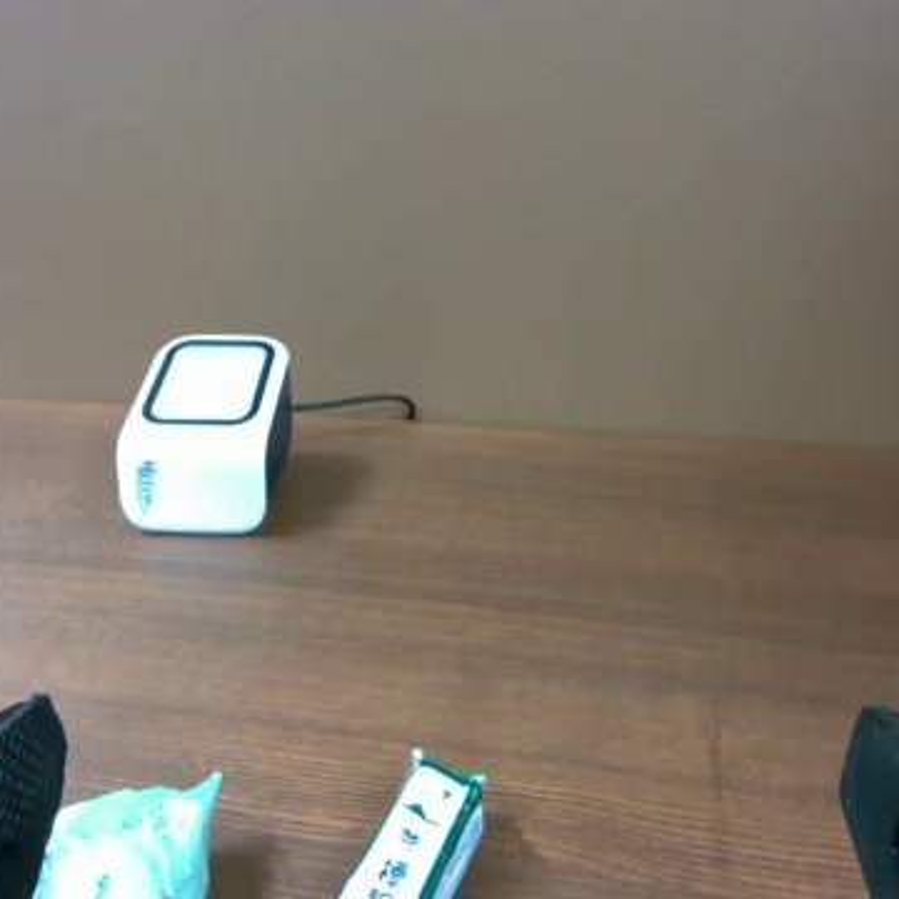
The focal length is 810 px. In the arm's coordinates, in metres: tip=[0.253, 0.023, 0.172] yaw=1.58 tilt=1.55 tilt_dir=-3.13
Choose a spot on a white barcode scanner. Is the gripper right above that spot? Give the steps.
White barcode scanner: pixel (203, 438)
Spot straight below the gripper: below the picture
Offset right in the picture ≈ -0.150 m
Offset up in the picture ≈ 0.361 m
Picture right, in the arm's axes = (cos(yaw), sin(yaw)) = (cos(1.58), sin(1.58)) = (-0.009, 1.000)
Picture up, in the arm's axes = (-sin(yaw), cos(yaw)) = (-1.000, -0.009)
Move = offset right × picture right + offset up × picture up = -0.150 × (-0.009, 1.000) + 0.361 × (-1.000, -0.009) = (-0.360, -0.153) m
Target = tip + move = (0.253, 0.023) + (-0.360, -0.153) = (-0.107, -0.130) m
Length of the move = √((-0.360)² + (-0.153)²) = 0.391 m
Lined up (within 0.02 m)? 0.391 ≥ 0.02, so no
